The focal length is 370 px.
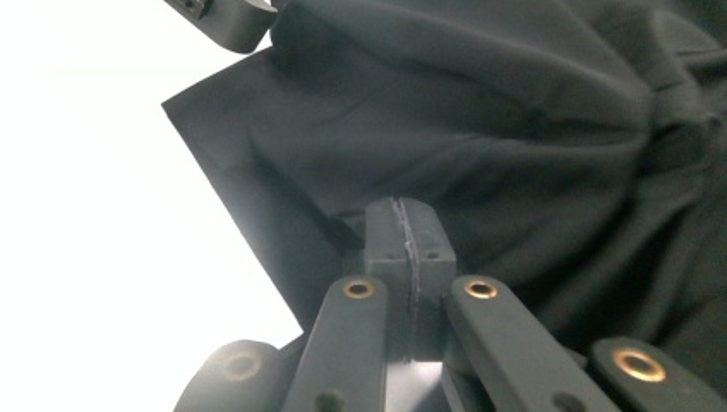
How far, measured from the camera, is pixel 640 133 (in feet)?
0.316

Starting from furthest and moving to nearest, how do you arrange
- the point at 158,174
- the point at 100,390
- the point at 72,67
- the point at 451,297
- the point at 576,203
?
1. the point at 72,67
2. the point at 158,174
3. the point at 100,390
4. the point at 576,203
5. the point at 451,297

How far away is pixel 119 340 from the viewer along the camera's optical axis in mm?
128

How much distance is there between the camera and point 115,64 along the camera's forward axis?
19.8 centimetres

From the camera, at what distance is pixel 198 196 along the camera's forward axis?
0.499 ft

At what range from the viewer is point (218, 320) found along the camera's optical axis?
0.128 metres

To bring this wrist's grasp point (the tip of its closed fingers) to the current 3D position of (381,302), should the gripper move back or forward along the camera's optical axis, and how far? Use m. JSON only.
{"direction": "back", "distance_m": 0.046}

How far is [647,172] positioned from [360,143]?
0.084m

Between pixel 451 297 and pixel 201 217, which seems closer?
pixel 451 297

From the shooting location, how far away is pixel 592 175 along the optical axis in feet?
0.316

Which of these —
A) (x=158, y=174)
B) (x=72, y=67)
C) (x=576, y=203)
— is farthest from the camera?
(x=72, y=67)

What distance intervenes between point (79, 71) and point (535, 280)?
240mm

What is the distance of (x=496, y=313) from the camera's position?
0.063 m

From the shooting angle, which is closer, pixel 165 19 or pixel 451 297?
pixel 451 297

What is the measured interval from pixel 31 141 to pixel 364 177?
0.559 ft

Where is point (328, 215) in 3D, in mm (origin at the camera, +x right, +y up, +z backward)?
(-11, -3, -119)

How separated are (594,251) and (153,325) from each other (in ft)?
0.456

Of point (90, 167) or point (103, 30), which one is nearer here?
point (90, 167)

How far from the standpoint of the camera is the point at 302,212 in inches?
5.03

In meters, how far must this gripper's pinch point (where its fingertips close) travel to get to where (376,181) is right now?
0.018

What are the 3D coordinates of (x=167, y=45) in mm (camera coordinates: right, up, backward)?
(-107, 87, -202)

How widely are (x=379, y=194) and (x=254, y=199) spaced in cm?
4.8

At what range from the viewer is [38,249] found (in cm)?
15.0

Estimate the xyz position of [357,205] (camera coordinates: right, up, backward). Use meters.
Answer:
(-0.002, 0.000, -0.118)

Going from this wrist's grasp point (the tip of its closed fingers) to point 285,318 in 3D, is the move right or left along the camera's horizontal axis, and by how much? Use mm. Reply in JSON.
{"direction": "left", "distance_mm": 32}

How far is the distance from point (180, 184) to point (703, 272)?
18.7 centimetres

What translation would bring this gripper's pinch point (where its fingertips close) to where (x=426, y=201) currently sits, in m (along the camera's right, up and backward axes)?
(0.010, 0.008, 0.001)
